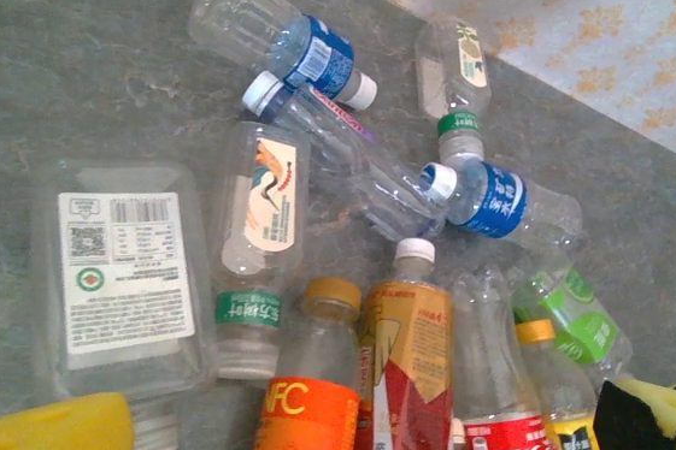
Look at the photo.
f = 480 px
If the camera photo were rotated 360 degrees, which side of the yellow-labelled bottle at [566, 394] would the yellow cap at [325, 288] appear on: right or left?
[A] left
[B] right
A
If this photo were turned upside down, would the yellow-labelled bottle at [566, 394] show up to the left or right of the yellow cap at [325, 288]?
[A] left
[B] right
A
